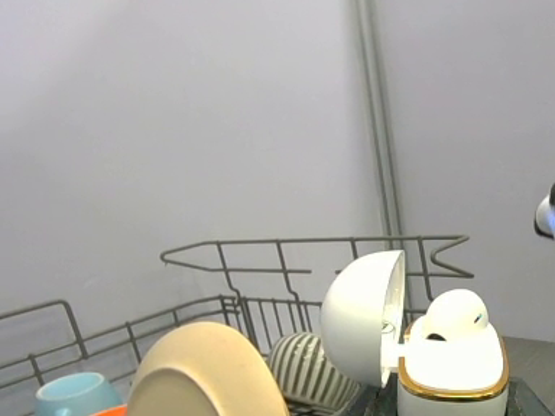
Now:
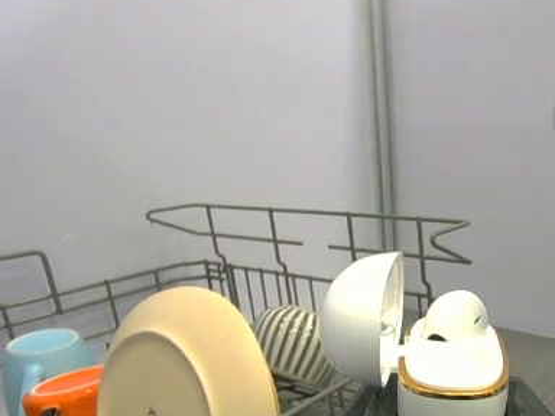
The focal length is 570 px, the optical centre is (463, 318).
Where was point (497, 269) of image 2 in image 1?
[507, 280]
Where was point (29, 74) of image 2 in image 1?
[42, 133]
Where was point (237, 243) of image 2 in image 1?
[249, 276]
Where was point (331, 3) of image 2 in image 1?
[323, 37]
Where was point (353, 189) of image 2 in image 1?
[357, 212]
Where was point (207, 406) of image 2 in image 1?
out of view
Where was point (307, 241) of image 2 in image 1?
[315, 269]
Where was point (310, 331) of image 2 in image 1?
[323, 356]
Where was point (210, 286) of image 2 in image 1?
[226, 320]
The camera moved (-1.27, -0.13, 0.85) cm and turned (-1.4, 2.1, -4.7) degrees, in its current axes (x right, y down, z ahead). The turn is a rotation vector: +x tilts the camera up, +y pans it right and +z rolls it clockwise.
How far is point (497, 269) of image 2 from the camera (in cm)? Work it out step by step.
In image 1: (507, 280)
Lens distortion: small
Corrected for the turn = (507, 280) rotated by (1.4, -2.1, 4.7) degrees = (490, 269)
Shift in x = 490 - 497 = -7 px, too small to triangulate
Estimated depth ≈ 95.4 cm
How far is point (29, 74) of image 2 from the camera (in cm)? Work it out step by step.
In image 1: (42, 133)
Lens distortion: too large to triangulate
Estimated depth ≈ 57.9 cm
